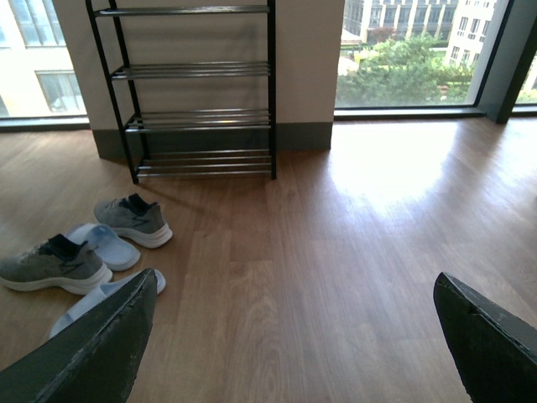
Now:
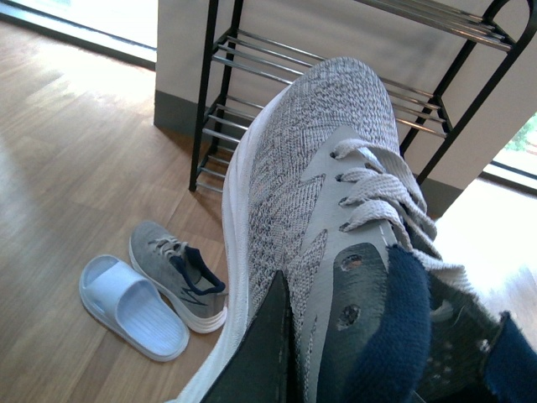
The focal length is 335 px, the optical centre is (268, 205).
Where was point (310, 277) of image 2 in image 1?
moved
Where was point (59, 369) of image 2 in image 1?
out of view
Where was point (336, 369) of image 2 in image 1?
on the gripper
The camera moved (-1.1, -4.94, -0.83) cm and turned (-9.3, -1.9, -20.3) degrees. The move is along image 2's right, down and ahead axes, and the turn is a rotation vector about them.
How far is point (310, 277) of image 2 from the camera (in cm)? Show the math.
Same point in image 1: it moved, so can't triangulate
Depth by eye ≈ 8.4 cm
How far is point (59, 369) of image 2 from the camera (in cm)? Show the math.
Same point in image 1: out of view, so can't triangulate
Depth by eye ≈ 53.2 cm
